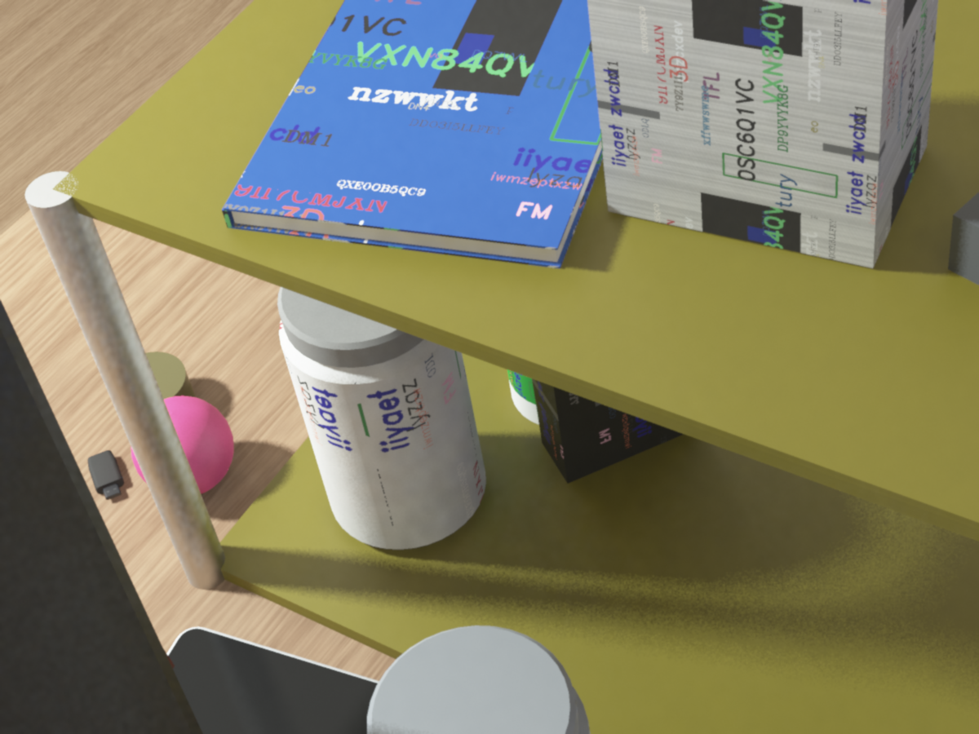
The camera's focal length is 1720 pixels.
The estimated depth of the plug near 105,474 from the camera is 34.6 inches.
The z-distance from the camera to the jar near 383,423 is 29.4 inches.
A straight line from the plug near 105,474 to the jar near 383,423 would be 8.0 inches long.
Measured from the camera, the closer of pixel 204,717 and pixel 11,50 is pixel 204,717.
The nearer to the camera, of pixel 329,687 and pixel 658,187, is pixel 658,187.
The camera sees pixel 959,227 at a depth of 21.8 inches.
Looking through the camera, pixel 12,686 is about 18.0 inches away.
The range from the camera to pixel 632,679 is 29.7 inches.
